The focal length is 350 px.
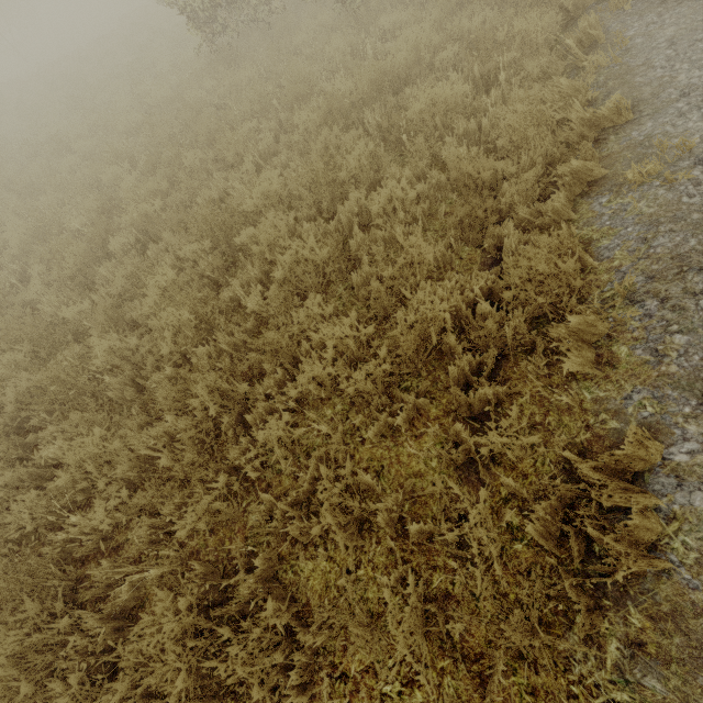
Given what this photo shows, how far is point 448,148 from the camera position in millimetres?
4488

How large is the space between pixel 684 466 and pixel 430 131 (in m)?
4.74

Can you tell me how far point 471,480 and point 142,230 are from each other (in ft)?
21.3

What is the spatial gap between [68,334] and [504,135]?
6.33 metres

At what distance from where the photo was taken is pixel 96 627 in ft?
8.86

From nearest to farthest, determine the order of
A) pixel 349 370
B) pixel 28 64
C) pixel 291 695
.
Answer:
pixel 291 695 → pixel 349 370 → pixel 28 64

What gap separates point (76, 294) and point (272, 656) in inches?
220

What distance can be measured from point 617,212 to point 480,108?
257cm

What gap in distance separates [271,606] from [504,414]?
216 cm

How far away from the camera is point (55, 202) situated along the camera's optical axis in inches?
305

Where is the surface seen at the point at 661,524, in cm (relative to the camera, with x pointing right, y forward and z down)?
(170, 192, 95)

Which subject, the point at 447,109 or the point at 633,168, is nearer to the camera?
the point at 633,168

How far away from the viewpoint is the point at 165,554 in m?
3.04

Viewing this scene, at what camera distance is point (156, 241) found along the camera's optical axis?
6133mm

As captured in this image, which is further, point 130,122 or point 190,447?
point 130,122

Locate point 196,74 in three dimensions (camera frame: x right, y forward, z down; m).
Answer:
(-3.98, 9.01, -7.11)

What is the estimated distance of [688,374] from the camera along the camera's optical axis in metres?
2.14

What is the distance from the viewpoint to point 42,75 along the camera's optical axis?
17531 millimetres

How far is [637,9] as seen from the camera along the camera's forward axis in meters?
4.28

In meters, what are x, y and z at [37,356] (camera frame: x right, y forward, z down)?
(-4.57, 5.12, 0.07)

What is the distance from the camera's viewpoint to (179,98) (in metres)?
8.70

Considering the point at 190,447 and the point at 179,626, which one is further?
the point at 190,447

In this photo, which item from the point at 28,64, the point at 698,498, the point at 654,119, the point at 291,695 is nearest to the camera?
the point at 698,498
